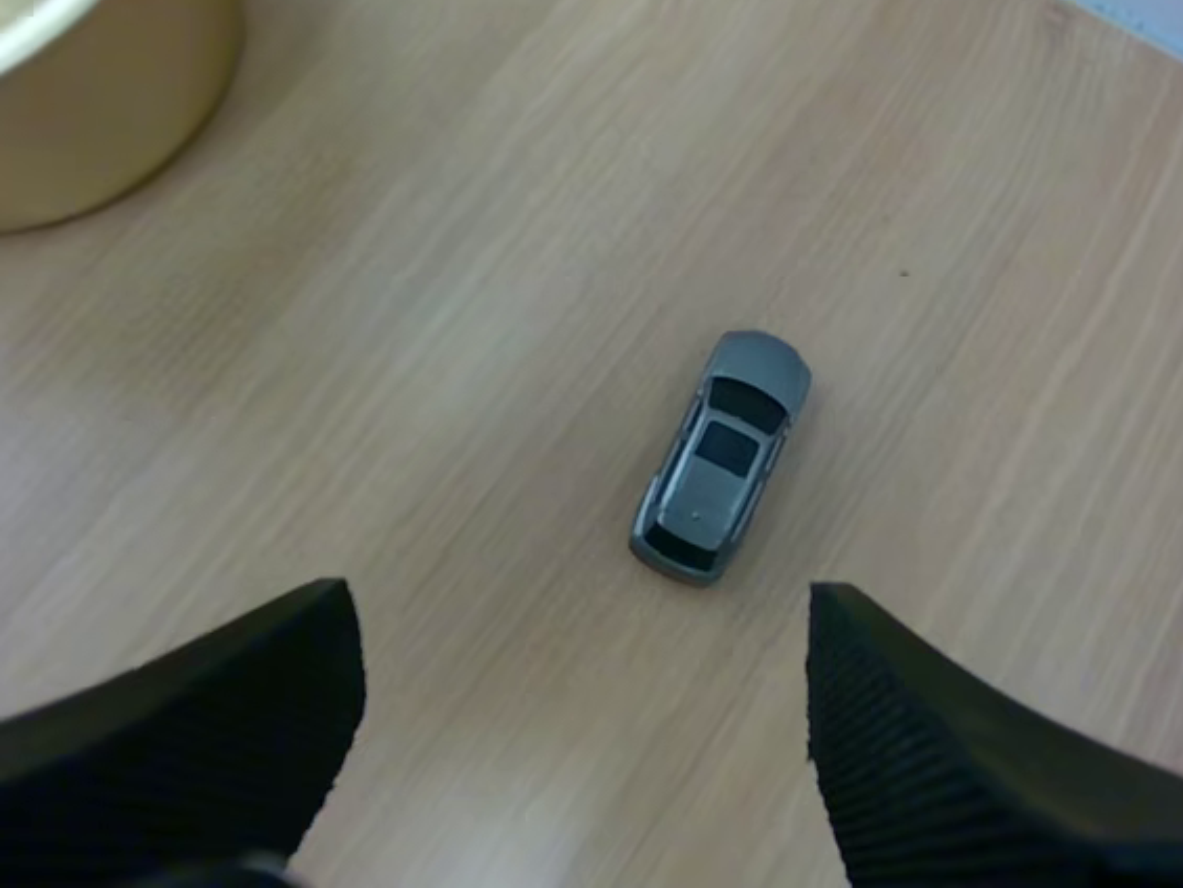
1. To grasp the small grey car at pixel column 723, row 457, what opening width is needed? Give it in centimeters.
Somewhere near 2.4 centimeters.
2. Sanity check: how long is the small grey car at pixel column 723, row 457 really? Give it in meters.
Somewhere around 0.066 meters.
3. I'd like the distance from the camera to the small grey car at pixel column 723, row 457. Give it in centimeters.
19.5 centimeters from the camera.
